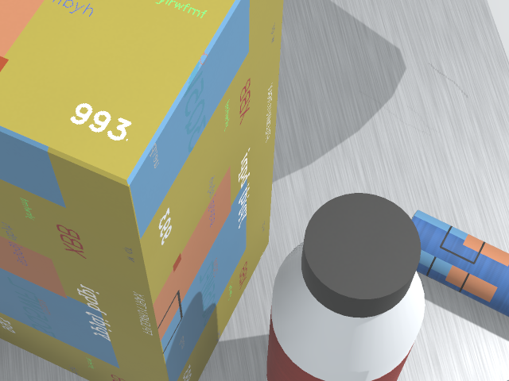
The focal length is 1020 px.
Operator: Looking at this photo, what's the depth of pixel column 244, row 224? Reply in plain English.
Robot: Maybe 33.1 centimetres.
Operator: closer to camera: pixel column 265, row 307 or pixel column 78, row 263? Reply in plain English.
Robot: Pixel column 78, row 263 sits closer.
Operator: Depth-wise, how much farther is pixel column 292, row 21 than pixel column 199, row 208? Reply in plain English.
Robot: My estimate is 17.8 centimetres.
Operator: Can you see whether pixel column 207, row 23 or the bottle located at column 347, row 295 is farther from the camera? Reply in plain English.
Robot: It's the bottle located at column 347, row 295.
Operator: depth of pixel column 135, row 325
Reply in plain English.
Robot: Pixel column 135, row 325 sits about 28.1 centimetres away.
